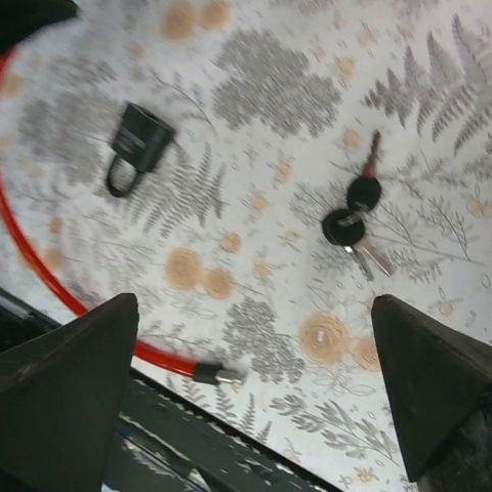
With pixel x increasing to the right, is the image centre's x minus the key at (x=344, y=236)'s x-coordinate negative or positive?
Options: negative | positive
negative

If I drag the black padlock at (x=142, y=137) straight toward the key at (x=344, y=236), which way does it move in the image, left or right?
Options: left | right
right

